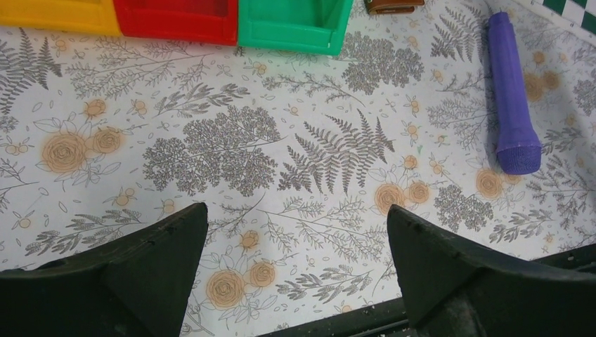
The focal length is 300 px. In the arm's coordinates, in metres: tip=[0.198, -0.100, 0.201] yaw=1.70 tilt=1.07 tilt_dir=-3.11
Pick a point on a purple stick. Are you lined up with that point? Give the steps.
Purple stick: at (518, 149)
Spot straight below the gripper: (264, 221)
Error right in the picture ≈ 0.307 m
Error up in the picture ≈ 0.088 m
Picture right, in the arm's axes = (cos(yaw), sin(yaw)) = (cos(1.70), sin(1.70)) = (-0.129, 0.992)
Picture up, in the arm's axes = (-sin(yaw), cos(yaw)) = (-0.992, -0.129)
Move = error right · picture right + error up · picture up = 0.307 · (-0.129, 0.992) + 0.088 · (-0.992, -0.129) = (-0.127, 0.293) m
Goal = tip + move = (0.198, -0.100) + (-0.127, 0.293) = (0.071, 0.193) m
Length of the move = √((-0.127)² + 0.293²) = 0.319 m
Lined up (within 0.02 m)? 0.319 ≥ 0.02, so no
